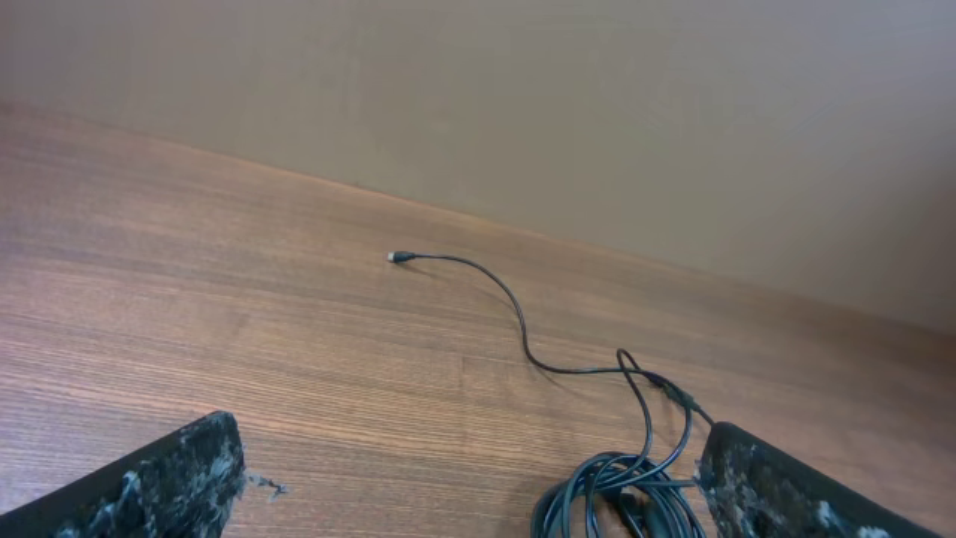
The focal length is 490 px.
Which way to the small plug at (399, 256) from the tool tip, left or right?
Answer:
Left
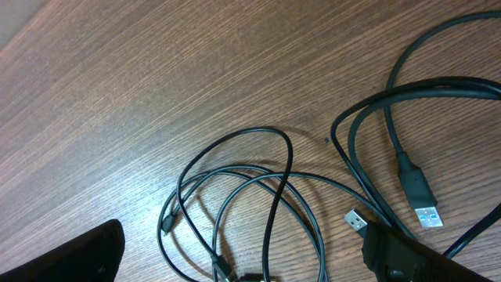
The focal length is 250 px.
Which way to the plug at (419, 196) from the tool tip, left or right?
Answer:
Right
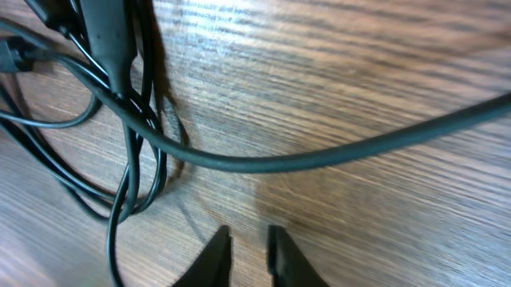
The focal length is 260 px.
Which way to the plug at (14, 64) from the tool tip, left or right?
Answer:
Left
